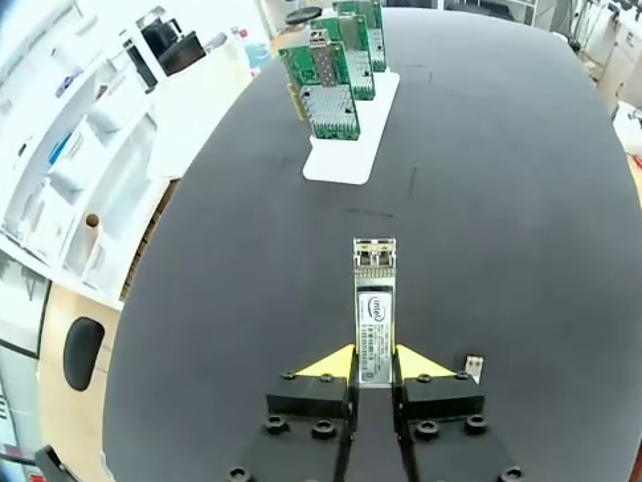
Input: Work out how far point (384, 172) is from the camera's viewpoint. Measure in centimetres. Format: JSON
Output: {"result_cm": 30.5}
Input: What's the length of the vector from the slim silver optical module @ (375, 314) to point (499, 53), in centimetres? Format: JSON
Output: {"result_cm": 57.6}
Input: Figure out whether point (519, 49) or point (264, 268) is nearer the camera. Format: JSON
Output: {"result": "point (264, 268)"}
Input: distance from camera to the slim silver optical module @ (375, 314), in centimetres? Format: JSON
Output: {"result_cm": 9.3}
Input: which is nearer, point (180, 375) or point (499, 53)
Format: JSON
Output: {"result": "point (180, 375)"}
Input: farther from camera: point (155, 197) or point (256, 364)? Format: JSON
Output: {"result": "point (155, 197)"}
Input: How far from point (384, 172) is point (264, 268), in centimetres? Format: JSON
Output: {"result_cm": 17.0}
